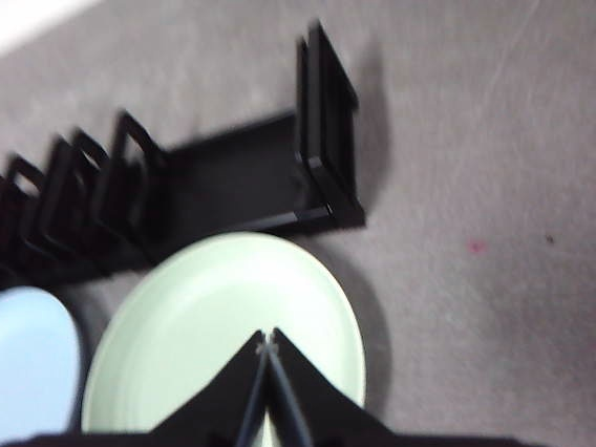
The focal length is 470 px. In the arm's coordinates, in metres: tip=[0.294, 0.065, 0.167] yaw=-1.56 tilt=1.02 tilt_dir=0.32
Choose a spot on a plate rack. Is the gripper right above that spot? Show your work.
Plate rack: at (188, 194)
Going straight down, the gripper lands at: (397, 443)
Error right in the image ≈ -0.149 m
Error up in the image ≈ 0.213 m
Image right, in the arm's axes = (cos(yaw), sin(yaw)) = (cos(-1.56), sin(-1.56)) = (0.011, -1.000)
Image up, in the arm's axes = (-sin(yaw), cos(yaw)) = (1.000, 0.011)
Move = error right * image right + error up * image up = -0.149 * (0.011, -1.000) + 0.213 * (1.000, 0.011) = (0.211, 0.151) m
New position = tip + move = (0.294, 0.065) + (0.211, 0.151) = (0.505, 0.216) m
Length of the move = sqrt(0.211^2 + 0.151^2) = 0.259 m
Lined up (within 0.02 m)? 0.259 >= 0.02, so no
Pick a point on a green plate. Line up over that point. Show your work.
Green plate: at (208, 316)
Going straight down, the gripper lands at: (397, 443)
Error right in the image ≈ -0.126 m
Error up in the image ≈ 0.097 m
Image right, in the arm's axes = (cos(yaw), sin(yaw)) = (cos(-1.56), sin(-1.56)) = (0.011, -1.000)
Image up, in the arm's axes = (-sin(yaw), cos(yaw)) = (1.000, 0.011)
Move = error right * image right + error up * image up = -0.126 * (0.011, -1.000) + 0.097 * (1.000, 0.011) = (0.096, 0.127) m
New position = tip + move = (0.294, 0.065) + (0.096, 0.127) = (0.390, 0.192) m
Length of the move = sqrt(0.096^2 + 0.127^2) = 0.159 m
Already lined up (within 0.02 m)? 0.159 >= 0.02, so no
